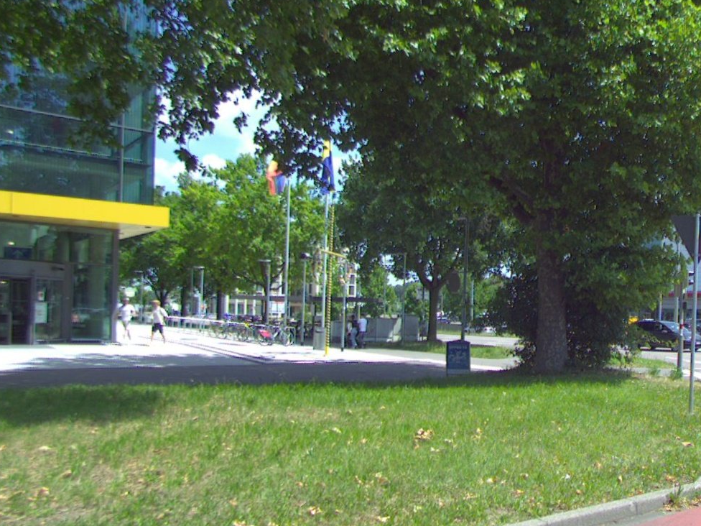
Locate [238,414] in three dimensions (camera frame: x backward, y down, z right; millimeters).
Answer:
(-8545, 1704, -1274)

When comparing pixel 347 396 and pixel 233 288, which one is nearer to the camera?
pixel 347 396

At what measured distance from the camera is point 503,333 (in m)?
17.1

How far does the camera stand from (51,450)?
6.67m

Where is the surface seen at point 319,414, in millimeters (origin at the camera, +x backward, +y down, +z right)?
(-8640, 1742, -345)

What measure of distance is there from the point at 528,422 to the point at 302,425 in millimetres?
2637

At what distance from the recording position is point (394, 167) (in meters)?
14.4

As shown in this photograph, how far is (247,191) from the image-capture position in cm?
5538

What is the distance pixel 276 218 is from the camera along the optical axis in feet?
187

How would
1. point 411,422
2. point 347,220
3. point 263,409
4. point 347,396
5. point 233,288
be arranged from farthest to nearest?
point 233,288 > point 347,220 > point 347,396 > point 263,409 > point 411,422

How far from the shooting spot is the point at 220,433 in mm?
7070

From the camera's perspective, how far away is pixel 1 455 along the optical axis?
21.4 ft

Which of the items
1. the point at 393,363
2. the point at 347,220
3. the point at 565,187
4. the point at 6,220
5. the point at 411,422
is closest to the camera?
the point at 411,422

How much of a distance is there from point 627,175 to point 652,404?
4952mm

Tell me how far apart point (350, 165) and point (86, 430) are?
11.3 metres

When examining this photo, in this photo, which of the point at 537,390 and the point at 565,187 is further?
the point at 565,187

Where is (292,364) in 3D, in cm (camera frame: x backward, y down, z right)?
(-2341, 315, -178)

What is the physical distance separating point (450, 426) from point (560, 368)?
29.7ft

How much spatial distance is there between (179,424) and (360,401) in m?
2.78

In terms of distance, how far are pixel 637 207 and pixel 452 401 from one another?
7.50m

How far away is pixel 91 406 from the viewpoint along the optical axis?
9.45m

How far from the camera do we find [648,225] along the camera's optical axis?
15.0 m

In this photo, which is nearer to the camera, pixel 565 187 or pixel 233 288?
pixel 565 187
